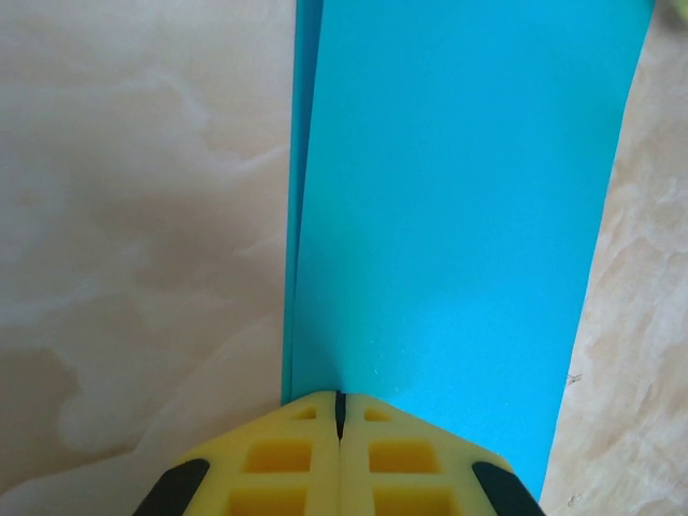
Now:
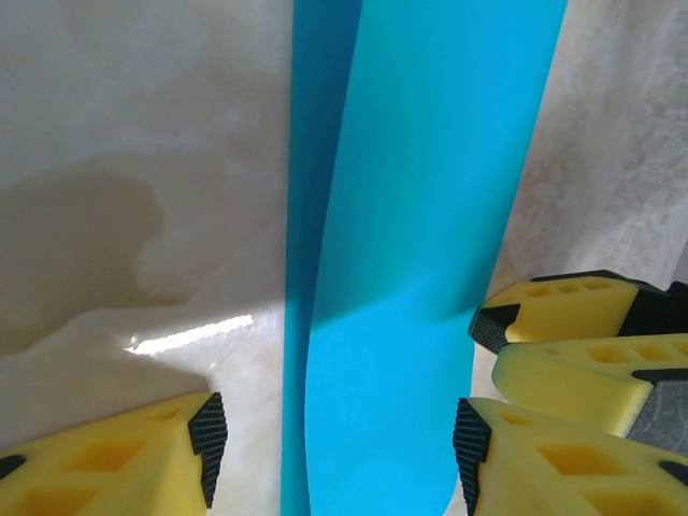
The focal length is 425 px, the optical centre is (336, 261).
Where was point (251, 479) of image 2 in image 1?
out of view
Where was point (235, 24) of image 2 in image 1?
[102, 151]
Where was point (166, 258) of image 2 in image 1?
[94, 413]
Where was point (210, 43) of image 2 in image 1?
[75, 183]
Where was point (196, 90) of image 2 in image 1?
[74, 239]
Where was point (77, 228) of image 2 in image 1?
out of view
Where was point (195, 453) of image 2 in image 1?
on the gripper
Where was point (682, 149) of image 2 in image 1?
out of view
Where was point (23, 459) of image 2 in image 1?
on the gripper
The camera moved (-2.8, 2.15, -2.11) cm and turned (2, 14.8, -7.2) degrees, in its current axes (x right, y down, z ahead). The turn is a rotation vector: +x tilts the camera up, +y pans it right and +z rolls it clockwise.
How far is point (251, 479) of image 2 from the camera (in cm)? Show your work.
Same point in image 1: out of view, so can't triangulate
Depth ≈ 11.2 cm
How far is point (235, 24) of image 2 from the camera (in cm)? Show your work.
Same point in image 1: (102, 151)
Lens distortion: small
Corrected for the turn = (102, 151) rotated by (-2, -14.8, 7.2) degrees = (-45, 105)
Parallax in x = -45 - 235 = -280 px
Pixels from centre = -45 - 336 = -381 px
Depth = (focal length × move right - pixels from centre × move ahead) / parallax = (425 × (-2.8) - (-381) × (-2.11)) / (-280) = (-1190 - 803.91) / (-280) = -1993.91 / (-280) = 7.1 cm
